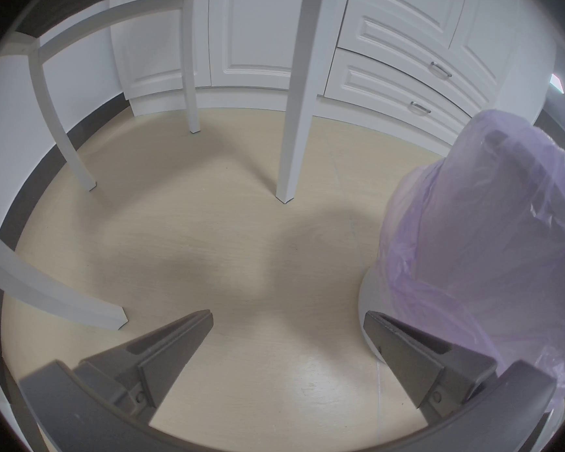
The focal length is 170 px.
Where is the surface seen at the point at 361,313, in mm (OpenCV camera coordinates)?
(112, 125, 209)

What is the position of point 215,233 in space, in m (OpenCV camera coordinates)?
(-0.107, 0.011, 0.257)

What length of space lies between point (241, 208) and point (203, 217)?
0.223 feet

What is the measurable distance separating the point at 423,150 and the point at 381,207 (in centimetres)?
61.8

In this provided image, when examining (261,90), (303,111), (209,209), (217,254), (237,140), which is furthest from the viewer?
(261,90)

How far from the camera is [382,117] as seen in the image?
21.72 inches

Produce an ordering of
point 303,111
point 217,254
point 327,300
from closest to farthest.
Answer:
point 303,111 < point 327,300 < point 217,254

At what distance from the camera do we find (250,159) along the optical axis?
14.67 inches

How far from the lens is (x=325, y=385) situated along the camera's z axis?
0.503 ft

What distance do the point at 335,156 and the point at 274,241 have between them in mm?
311

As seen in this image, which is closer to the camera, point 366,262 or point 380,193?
point 366,262

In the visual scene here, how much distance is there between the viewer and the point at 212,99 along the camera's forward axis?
1.704 feet

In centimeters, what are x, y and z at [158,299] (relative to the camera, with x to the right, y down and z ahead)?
(-17.1, 10.0, 18.9)

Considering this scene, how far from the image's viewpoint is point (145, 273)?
8.03 inches

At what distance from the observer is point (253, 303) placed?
0.206 metres

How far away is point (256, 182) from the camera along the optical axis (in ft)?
1.088

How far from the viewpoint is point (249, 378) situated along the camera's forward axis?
15.2 cm

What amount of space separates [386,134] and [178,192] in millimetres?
800

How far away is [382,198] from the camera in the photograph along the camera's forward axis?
0.354m

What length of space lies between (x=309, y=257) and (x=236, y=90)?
0.628 metres

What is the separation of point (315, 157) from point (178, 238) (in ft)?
1.181

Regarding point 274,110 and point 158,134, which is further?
point 274,110

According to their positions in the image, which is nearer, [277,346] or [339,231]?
[277,346]
